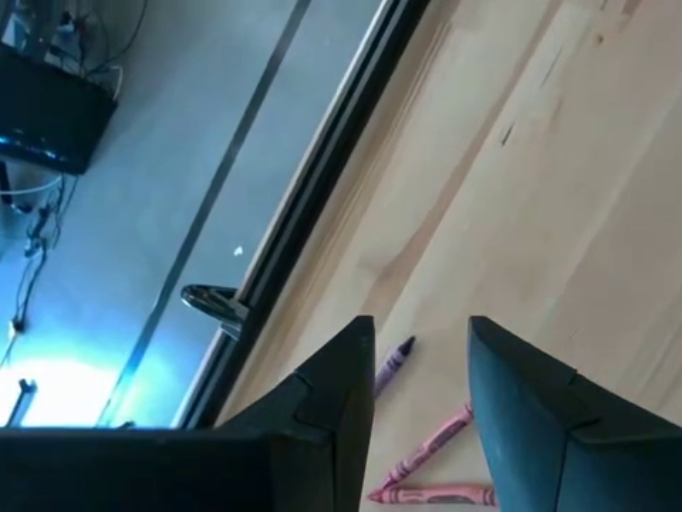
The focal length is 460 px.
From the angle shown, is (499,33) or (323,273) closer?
(499,33)

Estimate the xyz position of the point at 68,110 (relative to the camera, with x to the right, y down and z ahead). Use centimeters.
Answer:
(-136.7, -73.6, 245.1)

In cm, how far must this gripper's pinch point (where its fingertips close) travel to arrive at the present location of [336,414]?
5.1

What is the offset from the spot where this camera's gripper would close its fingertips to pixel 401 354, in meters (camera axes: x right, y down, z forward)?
(0.019, 0.043, 0.184)

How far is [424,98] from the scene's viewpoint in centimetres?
31.9

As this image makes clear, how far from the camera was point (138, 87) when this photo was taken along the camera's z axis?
7.973 feet

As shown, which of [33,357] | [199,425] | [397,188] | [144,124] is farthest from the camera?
[33,357]

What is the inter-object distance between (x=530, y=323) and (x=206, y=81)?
2105 mm

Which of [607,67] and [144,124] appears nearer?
[607,67]

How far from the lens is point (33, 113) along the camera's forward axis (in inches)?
92.92

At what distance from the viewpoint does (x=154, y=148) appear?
88.42 inches

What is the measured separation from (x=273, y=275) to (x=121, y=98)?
256.1 cm

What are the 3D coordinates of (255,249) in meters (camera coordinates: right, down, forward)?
(-0.307, -0.023, 1.706)

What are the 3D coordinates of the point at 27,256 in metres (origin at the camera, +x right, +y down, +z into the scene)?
(-1.810, 0.005, 2.830)

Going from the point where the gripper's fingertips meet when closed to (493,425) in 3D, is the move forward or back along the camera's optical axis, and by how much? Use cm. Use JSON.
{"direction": "back", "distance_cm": 2.6}

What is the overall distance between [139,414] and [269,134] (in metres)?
1.26

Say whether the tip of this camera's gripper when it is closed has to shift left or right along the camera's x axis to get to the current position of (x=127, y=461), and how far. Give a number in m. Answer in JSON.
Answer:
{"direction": "left", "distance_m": 0.036}

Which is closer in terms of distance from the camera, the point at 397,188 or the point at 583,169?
the point at 583,169

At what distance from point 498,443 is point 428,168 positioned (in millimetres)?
248

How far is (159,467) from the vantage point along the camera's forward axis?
35 mm

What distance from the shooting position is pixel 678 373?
0.669 feet

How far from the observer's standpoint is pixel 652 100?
23.0cm

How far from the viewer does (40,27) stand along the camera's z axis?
2.40 metres

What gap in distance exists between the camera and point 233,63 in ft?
6.49

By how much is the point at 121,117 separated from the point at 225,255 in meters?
1.21

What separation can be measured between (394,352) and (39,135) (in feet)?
8.81

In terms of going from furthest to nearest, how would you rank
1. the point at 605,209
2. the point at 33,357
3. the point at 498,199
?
the point at 33,357, the point at 498,199, the point at 605,209
